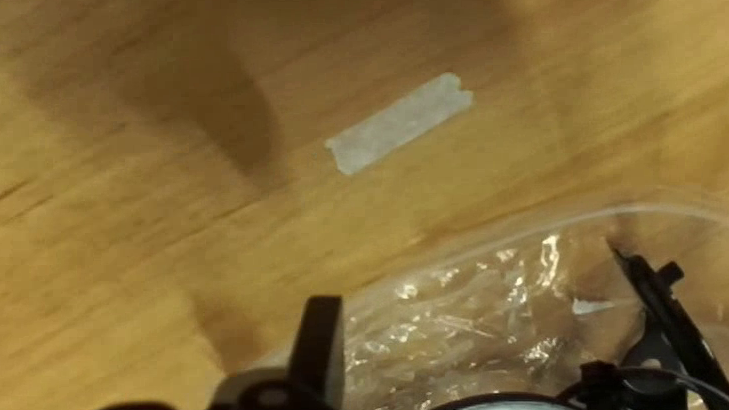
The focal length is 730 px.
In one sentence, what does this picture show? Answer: It shows a wooden surface with a small piece of pale tape and some crumpled clear plastic on it, with black mechanical parts at the bottom of the view.
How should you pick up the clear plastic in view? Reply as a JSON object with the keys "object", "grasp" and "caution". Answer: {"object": "clear plastic bag or sheet", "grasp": "pinch a raised fold or a loose edge", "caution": "it is thin and slippery, so lift slowly and keep it from snagging on the gripper"}
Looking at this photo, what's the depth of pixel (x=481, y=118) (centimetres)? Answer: 20.7 centimeters.
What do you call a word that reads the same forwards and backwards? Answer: A palindrome
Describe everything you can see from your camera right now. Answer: I'm looking at a light brown wooden surface with a short strip of whitish tape stuck on it and some soft shadows falling across it. Below and to the right of the tape is a crinkled, shiny clear plastic bag or sheet. Black parts, probably belonging to my gripper, come in along the bottom edge and the lower right corner.
